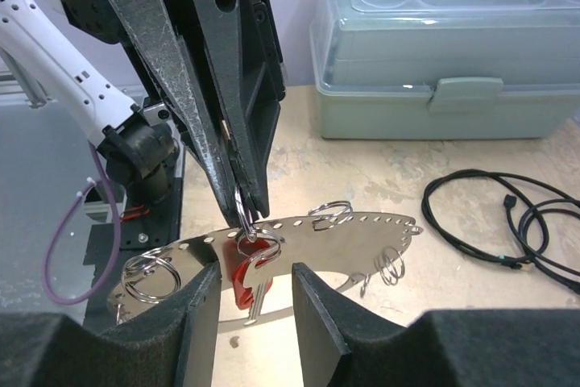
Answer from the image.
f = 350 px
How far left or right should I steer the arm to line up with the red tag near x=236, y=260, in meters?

left 0.008

